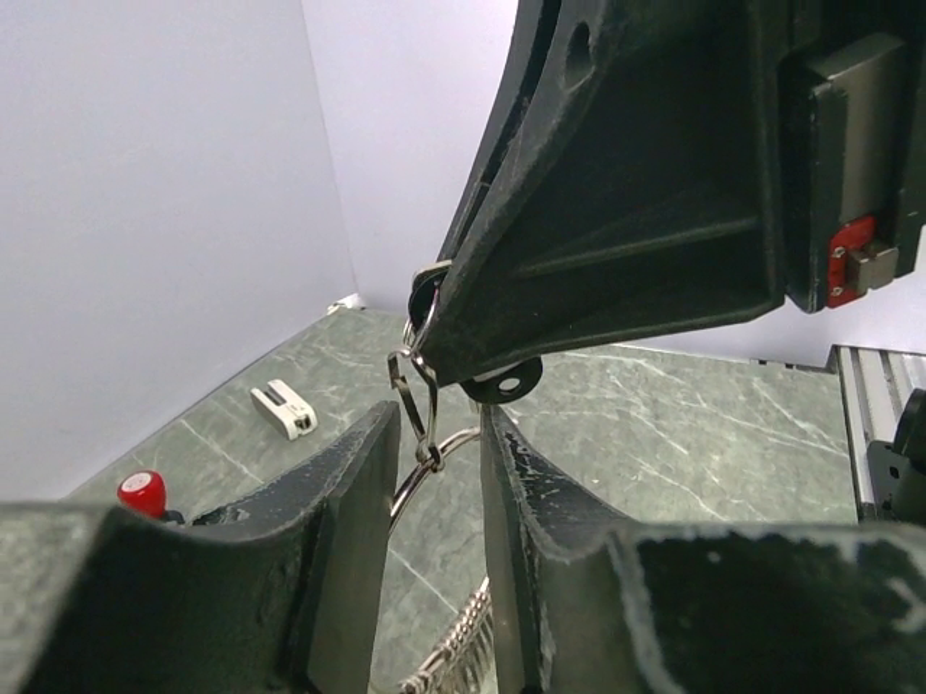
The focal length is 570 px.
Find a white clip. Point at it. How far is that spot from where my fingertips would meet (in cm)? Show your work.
Where the fingertips would meet: at (466, 422), depth ≈ 14.9 cm
White clip: at (291, 415), depth ≈ 62.5 cm
Forward = object depth - fingertip depth = 62.5 - 14.9 = 47.6 cm
Right of the fingertips ≈ -18.9 cm
Down from the fingertips ≈ 5.2 cm
Distance = √(forward² + right² + down²) = √(47.6² + (-18.9)² + 5.2²) = 51.5 cm
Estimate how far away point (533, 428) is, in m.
0.60
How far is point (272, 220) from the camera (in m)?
0.80
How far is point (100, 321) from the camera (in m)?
0.61
